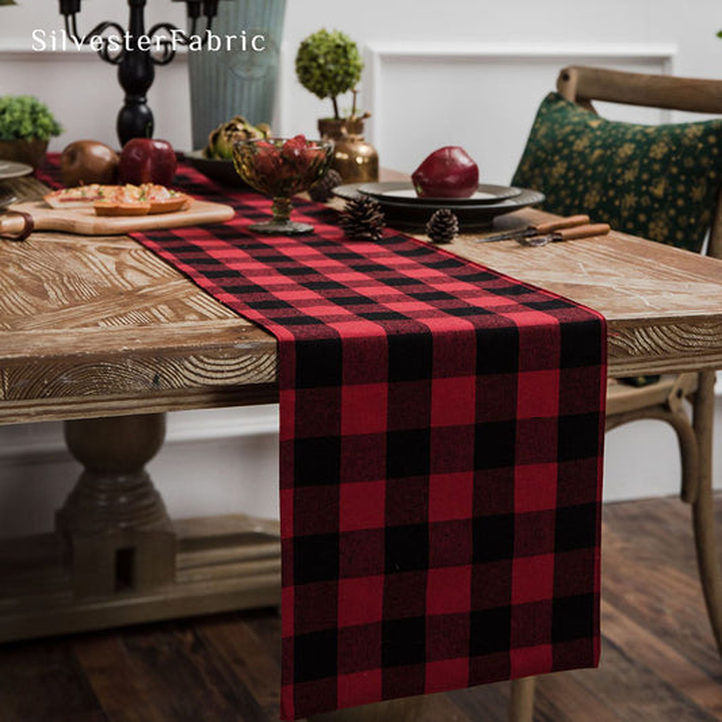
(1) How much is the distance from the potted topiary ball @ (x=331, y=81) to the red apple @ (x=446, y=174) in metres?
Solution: 0.51 m
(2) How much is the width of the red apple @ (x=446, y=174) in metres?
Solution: 0.08 m
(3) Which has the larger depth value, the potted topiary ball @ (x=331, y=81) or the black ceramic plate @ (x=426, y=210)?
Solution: the potted topiary ball
